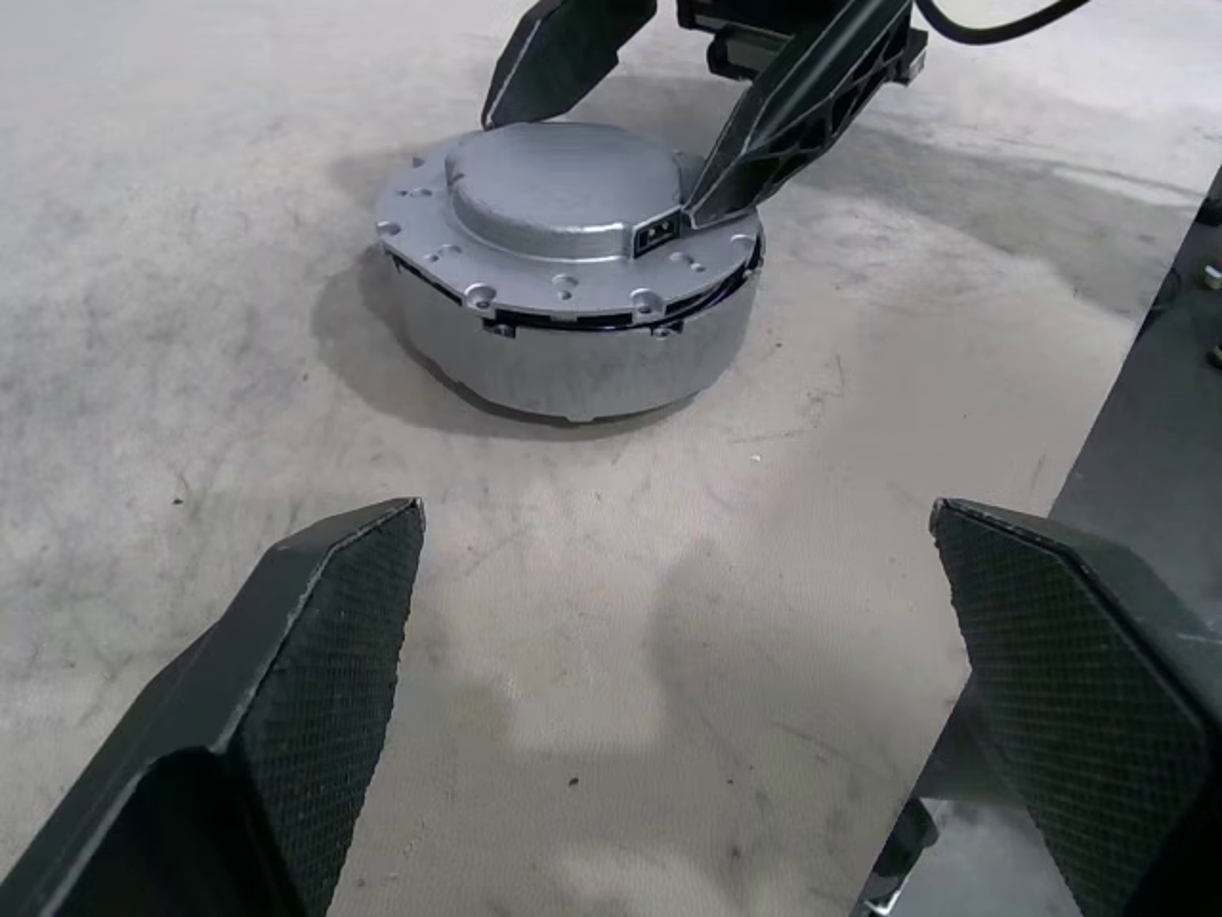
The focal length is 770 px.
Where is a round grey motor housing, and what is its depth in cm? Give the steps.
Pixel: (562, 291)
Edge pixels: (404, 296), (762, 239)
Size in the image = √((762 - 404)² + (296 - 239)²) = 363 px
Actual size ≈ 8.3 cm
Depth = focal length · actual size / size in the image = 770 · 8.3 / 363 = 17.6 cm
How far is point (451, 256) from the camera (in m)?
0.170
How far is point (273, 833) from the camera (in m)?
0.061
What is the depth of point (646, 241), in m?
0.169
